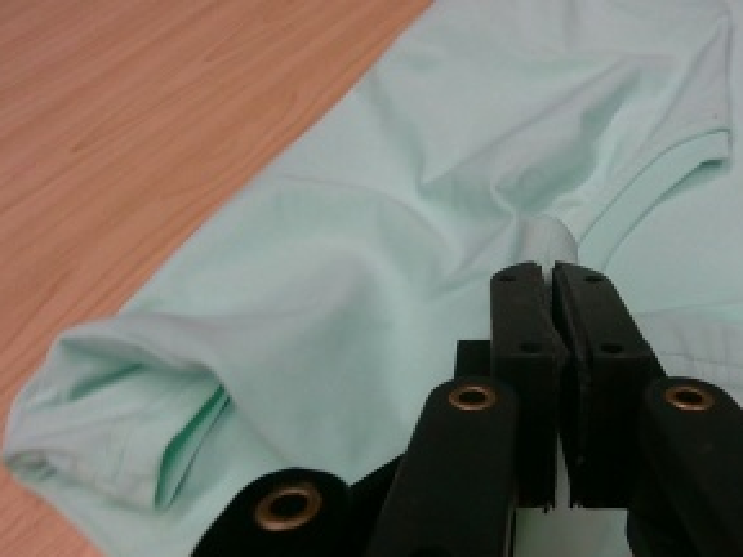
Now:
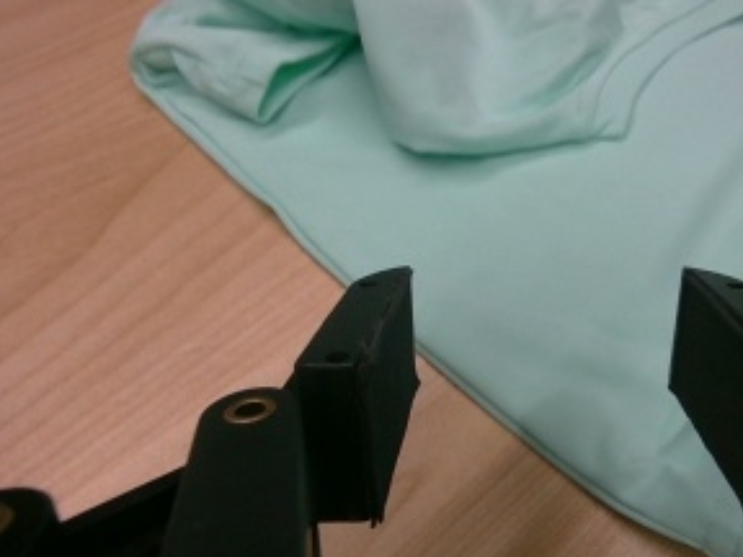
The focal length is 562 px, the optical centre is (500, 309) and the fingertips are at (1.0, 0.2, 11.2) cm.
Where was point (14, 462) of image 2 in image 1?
out of view
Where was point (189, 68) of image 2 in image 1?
[67, 469]
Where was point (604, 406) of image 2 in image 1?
out of view
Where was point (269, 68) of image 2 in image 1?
[156, 453]
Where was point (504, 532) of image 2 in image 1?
out of view
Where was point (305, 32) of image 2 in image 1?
[187, 373]
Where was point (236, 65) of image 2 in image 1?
[118, 458]
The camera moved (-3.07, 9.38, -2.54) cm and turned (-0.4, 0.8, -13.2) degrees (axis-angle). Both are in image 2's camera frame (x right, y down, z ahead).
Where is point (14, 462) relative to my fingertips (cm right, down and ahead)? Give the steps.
In image 1: out of view, so can't triangulate
Depth by eye ≈ 13.0 cm
Right of the camera ≈ -11.4 cm
Down from the camera ≈ 3.6 cm
Offset = (right, down, depth) - fingertips = (-11.4, 3.6, 13.0) - (1.0, 0.2, 11.2) = (-12.4, 3.4, 1.8) cm
Between the fingers? no
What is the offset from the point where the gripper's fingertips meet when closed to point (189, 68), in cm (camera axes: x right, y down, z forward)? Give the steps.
In image 1: (67, 469)
Lens distortion: small
Corrected for the turn = (67, 469) rotated by (0.4, -0.8, 13.2) degrees = (30, 362)
Shift in y = 362 - 68 = 294 px
Pixels from centre = 362 - 309 = 53 px
Depth = (focal length × move down - pixels from centre × move ahead) / shift = (562 × 9.38 - 53 × (-2.54)) / 294 = (5271.56 - (-134.62)) / 294 = 5406.18 / 294 = 18.4 cm
Right of the camera ≈ -10.3 cm
Down from the camera ≈ -8.0 cm
Offset = (right, down, depth) - fingertips = (-10.3, -8.0, 18.4) - (1.0, 0.2, 11.2) = (-11.3, -8.2, 7.2) cm
Between the fingers? no
